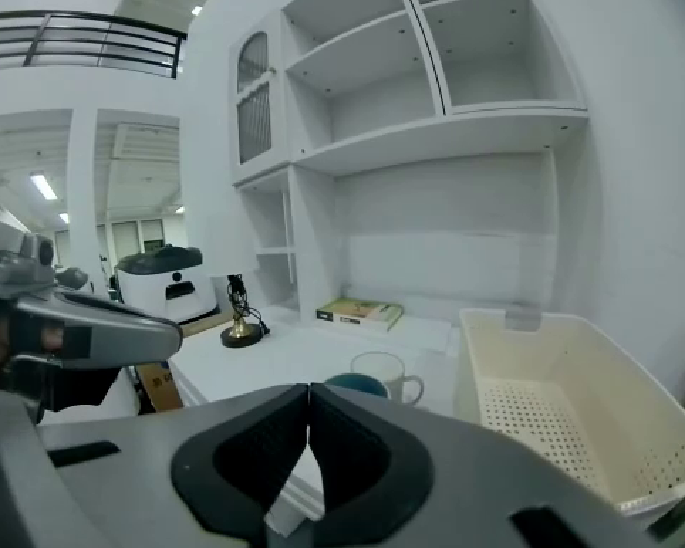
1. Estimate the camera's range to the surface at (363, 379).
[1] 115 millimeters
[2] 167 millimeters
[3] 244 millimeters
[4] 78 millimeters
[3] 244 millimeters
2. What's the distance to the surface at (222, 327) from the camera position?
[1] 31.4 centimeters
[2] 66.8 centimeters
[2] 66.8 centimeters
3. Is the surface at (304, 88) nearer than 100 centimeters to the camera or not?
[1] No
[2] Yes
[2] Yes
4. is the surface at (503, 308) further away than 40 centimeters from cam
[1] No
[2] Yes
[2] Yes
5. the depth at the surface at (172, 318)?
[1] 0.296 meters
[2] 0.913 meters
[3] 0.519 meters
[2] 0.913 meters
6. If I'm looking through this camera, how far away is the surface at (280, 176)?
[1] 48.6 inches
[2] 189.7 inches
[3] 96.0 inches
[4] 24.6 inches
[4] 24.6 inches
